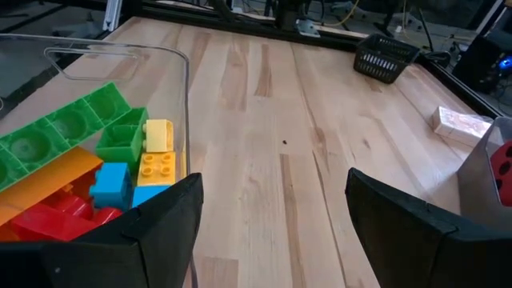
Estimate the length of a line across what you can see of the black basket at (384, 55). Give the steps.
Actual size ≈ 10.2 cm
Edges: (356, 46), (405, 67)
Size in pixels = √((405 − 356)² + (67 − 46)²) = 53 px
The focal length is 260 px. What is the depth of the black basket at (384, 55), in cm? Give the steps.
Distance from the camera = focal length × actual size / size in pixels = 260 × 10.2 / 53 = 50.0 cm
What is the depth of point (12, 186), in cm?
18.9
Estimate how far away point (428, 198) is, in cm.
30.2
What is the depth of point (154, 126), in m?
0.254
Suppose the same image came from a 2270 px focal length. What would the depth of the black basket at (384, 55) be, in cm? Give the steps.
Distance from the camera = focal length × actual size / size in pixels = 2270 × 10.2 / 53 = 436.9 cm
